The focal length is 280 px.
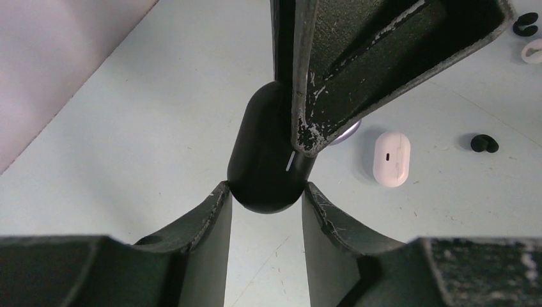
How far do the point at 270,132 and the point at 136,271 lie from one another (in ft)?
0.273

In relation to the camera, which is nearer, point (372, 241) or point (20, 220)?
point (372, 241)

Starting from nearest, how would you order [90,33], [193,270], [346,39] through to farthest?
1. [193,270]
2. [346,39]
3. [90,33]

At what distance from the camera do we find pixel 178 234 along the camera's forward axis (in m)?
0.079

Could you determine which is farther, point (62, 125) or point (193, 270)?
point (62, 125)

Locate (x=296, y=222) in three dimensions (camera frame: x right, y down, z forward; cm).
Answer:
(3.0, 8.8, 35.0)

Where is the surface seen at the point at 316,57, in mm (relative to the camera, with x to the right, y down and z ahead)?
(15, -33, 93)

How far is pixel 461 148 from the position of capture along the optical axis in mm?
328

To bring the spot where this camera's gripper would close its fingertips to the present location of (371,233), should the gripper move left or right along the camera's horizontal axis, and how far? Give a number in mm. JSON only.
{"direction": "right", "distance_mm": 31}

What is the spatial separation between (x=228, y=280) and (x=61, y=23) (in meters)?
0.405

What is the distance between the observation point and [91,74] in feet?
1.457

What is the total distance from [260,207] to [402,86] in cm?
8.2

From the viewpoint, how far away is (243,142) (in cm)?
12.6

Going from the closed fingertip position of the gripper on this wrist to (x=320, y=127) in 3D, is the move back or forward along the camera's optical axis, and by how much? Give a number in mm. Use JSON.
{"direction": "back", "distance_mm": 40}

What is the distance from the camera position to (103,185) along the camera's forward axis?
406 millimetres

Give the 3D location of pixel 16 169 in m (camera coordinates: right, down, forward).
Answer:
(-0.413, 0.025, 0.439)

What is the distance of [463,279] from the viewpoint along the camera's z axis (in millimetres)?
31

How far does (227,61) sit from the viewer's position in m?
0.397

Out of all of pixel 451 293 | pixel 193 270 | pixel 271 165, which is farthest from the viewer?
pixel 271 165

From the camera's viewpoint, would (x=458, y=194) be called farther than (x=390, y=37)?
Yes

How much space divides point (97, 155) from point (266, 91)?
396mm

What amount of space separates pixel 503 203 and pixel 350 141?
7.30 inches

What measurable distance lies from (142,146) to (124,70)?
0.127m

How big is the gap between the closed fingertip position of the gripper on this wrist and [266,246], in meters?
0.226

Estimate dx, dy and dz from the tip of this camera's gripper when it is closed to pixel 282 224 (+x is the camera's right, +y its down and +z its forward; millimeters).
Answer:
(14, 71, 203)

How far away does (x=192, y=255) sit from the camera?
0.208ft

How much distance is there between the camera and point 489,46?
0.338 metres
